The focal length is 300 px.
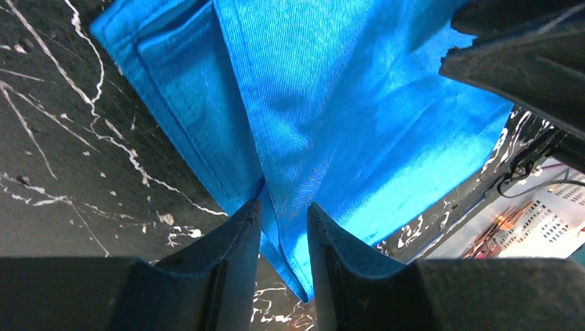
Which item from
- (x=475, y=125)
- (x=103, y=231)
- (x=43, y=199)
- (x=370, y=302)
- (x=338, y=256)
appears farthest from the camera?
(x=475, y=125)

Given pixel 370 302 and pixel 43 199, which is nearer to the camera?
pixel 370 302

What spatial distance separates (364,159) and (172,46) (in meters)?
0.139

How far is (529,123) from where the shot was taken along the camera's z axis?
35.6 centimetres

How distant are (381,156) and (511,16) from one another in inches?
4.02

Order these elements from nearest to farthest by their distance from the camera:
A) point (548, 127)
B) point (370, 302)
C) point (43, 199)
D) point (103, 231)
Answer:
point (370, 302) < point (43, 199) < point (103, 231) < point (548, 127)

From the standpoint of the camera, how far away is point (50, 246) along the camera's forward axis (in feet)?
0.397

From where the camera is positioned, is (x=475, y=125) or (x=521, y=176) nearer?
(x=475, y=125)

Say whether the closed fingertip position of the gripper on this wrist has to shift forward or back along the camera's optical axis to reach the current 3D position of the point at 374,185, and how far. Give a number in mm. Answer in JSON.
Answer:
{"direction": "forward", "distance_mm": 72}

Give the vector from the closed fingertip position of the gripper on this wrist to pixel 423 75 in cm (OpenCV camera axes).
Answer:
(8.6, -7.5, 3.2)

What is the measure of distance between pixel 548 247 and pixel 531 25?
0.799 metres

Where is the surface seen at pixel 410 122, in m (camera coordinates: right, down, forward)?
(0.085, -0.032, 0.204)

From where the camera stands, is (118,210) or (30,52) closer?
(30,52)

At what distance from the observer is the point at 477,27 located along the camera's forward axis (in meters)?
0.157

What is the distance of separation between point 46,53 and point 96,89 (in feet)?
0.050

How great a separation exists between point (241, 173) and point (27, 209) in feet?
0.276

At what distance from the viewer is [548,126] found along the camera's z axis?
40.3 cm

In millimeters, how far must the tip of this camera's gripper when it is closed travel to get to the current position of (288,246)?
63

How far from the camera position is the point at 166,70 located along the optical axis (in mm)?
103

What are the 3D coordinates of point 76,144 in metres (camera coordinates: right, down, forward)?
(-0.073, -0.008, 0.103)

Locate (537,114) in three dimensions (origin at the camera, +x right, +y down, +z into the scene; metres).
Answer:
(0.119, -0.025, 0.140)

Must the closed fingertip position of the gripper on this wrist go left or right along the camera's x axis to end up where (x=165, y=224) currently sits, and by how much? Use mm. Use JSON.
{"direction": "left", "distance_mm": 58}

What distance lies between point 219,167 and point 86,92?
60 millimetres

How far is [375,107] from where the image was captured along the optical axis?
17.4 cm

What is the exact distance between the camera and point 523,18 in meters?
0.144

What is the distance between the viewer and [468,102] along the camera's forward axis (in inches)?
8.92

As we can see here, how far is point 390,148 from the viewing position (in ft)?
0.684
